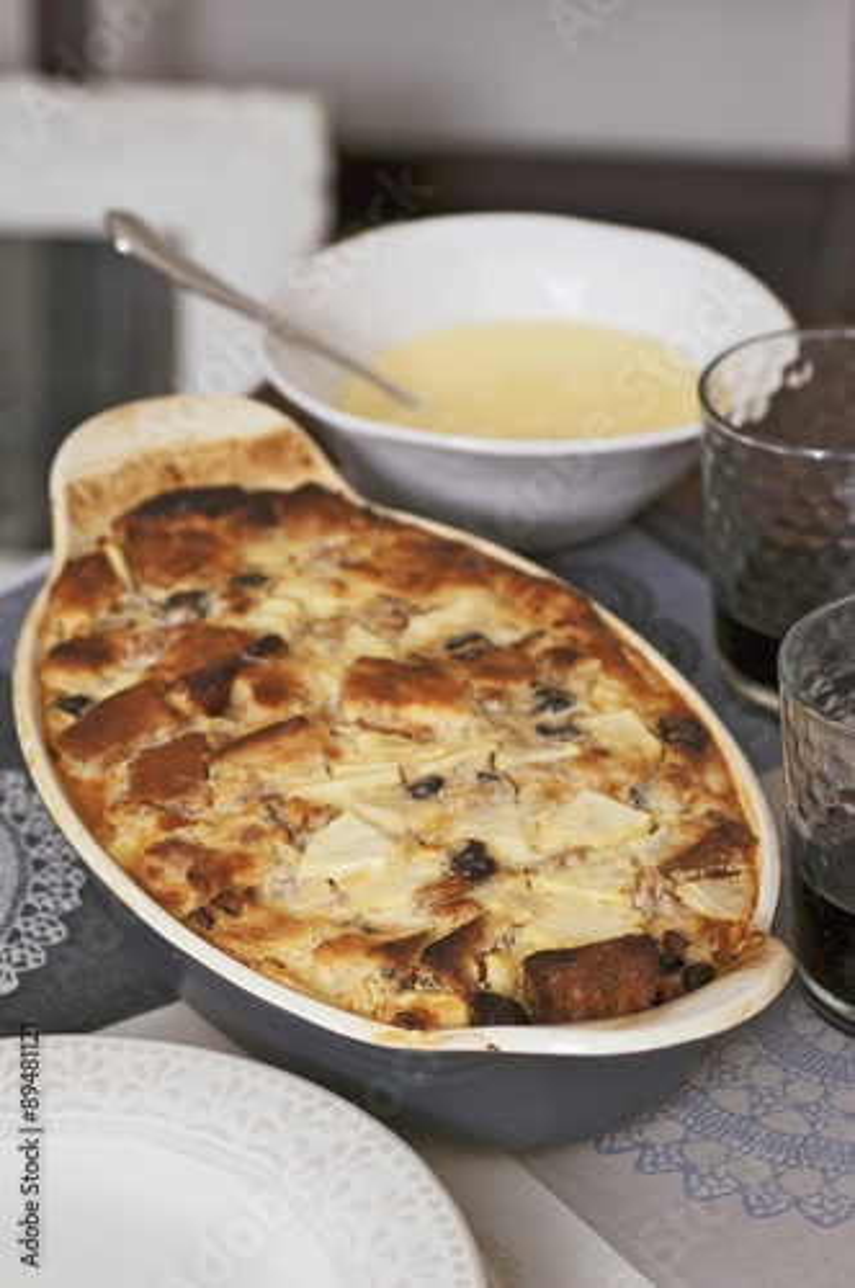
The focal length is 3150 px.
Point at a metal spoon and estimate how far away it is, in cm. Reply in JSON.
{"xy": [227, 294], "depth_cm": 126.8}
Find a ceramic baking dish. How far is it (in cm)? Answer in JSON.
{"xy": [318, 1031], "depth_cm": 90.6}
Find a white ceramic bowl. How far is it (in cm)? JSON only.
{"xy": [511, 287], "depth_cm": 135.3}
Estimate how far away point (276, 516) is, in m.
1.147
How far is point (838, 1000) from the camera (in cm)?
98.8
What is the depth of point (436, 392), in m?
1.288
